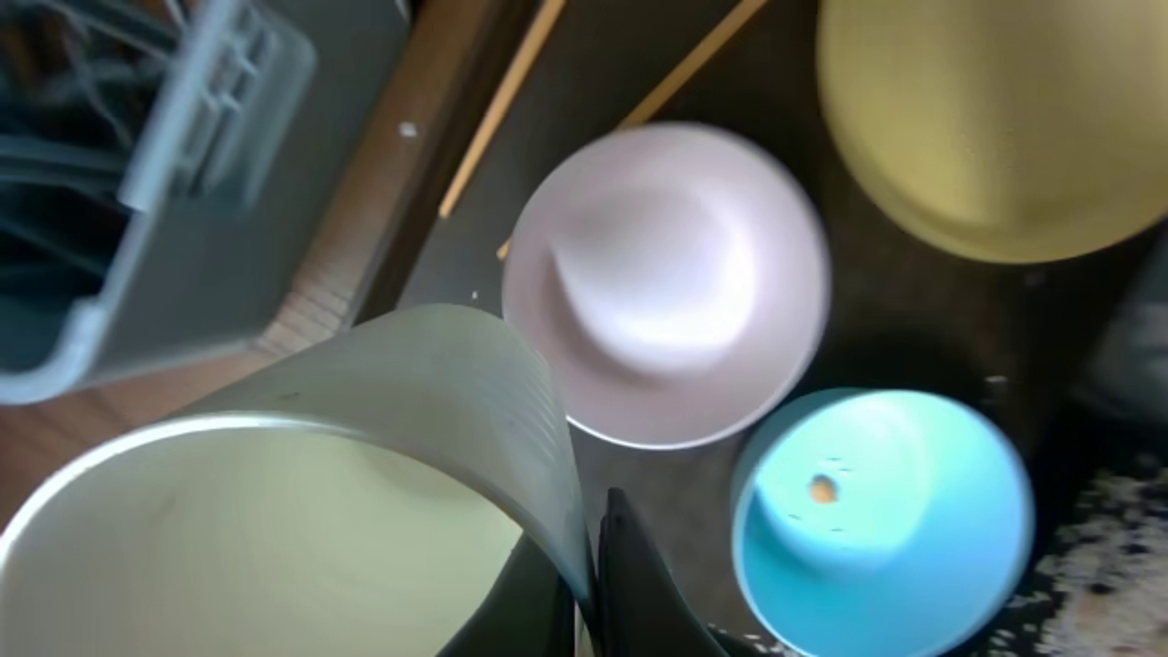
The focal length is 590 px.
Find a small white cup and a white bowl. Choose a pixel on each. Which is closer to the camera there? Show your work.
Small white cup: pixel (274, 530), depth: about 11.5 cm
White bowl: pixel (667, 283), depth: about 26.3 cm
Compare the depths: 11.5 < 26.3
Answer: small white cup
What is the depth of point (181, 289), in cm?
18.7
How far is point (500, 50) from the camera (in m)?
0.25
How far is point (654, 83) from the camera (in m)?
0.25
